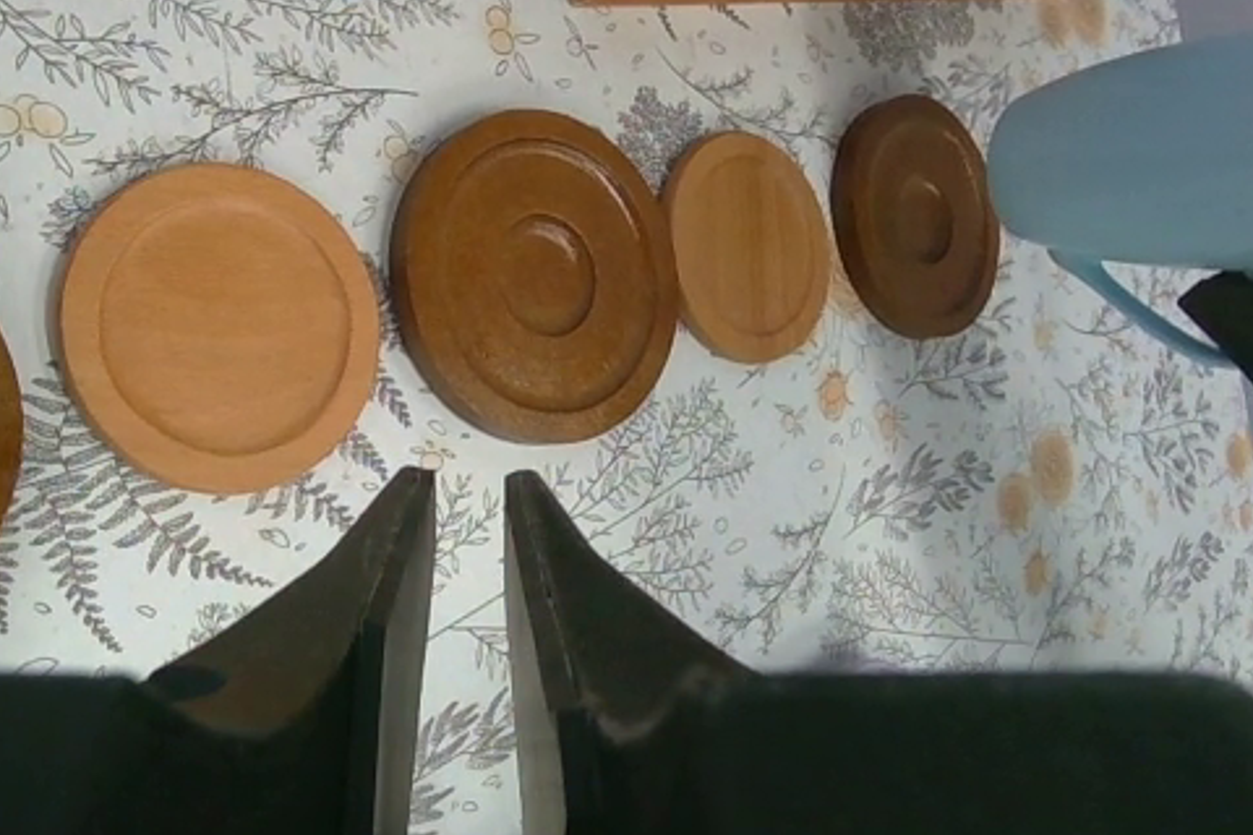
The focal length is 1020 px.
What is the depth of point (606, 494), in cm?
35.1
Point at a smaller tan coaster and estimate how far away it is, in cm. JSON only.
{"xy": [747, 223], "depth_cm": 39.0}
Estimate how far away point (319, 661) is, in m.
0.079
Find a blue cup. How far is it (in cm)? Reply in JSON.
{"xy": [1170, 152], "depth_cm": 33.3}
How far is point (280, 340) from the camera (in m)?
0.282
